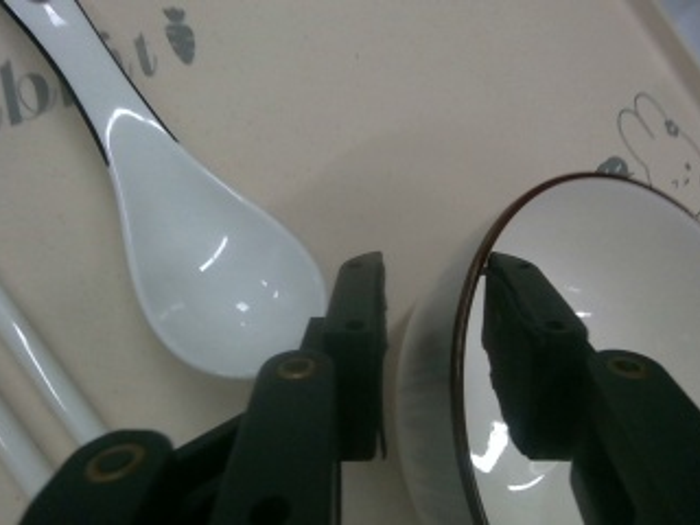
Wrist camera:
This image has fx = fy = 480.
Input: Guess how far point [477, 123] is from the lens.
Options: 11.7 cm | 19.4 cm
Output: 19.4 cm
Input: Let me know whether point [388, 138] is farther from the camera than 30 cm.
Options: No | Yes
Output: No
Input: Say the depth of point [558, 351].
Options: 7.1 cm | 12.1 cm | 20.6 cm
Output: 7.1 cm
Input: What is the distance between the camera and point [189, 31]?
Options: 9.3 cm | 15.3 cm | 25.2 cm
Output: 15.3 cm
Input: how far point [267, 383] from point [189, 31]
Options: 8.1 cm | 13.0 cm | 20.9 cm | 5.0 cm
Output: 13.0 cm
Input: distance camera point [12, 222]
Options: 50.1 cm | 24.6 cm | 12.1 cm
Output: 12.1 cm
